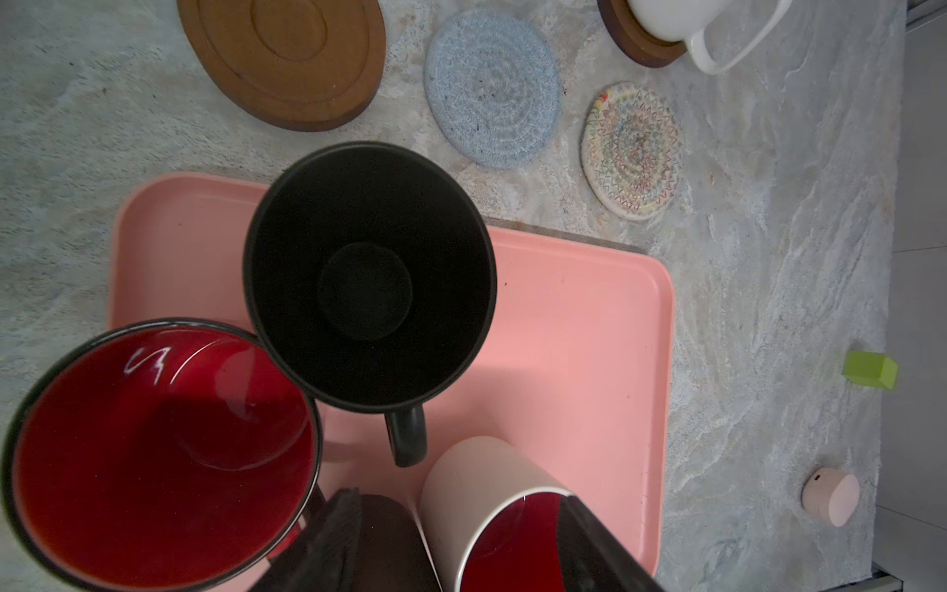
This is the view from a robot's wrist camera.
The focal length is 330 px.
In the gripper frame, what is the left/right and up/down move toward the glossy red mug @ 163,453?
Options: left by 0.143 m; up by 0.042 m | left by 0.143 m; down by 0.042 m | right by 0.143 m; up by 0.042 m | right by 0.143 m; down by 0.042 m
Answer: left by 0.143 m; down by 0.042 m
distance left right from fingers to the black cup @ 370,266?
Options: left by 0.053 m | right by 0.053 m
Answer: left by 0.053 m
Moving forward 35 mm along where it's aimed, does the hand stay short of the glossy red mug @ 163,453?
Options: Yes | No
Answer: Yes
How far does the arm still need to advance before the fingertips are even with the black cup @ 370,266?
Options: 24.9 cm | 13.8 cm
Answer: 13.8 cm
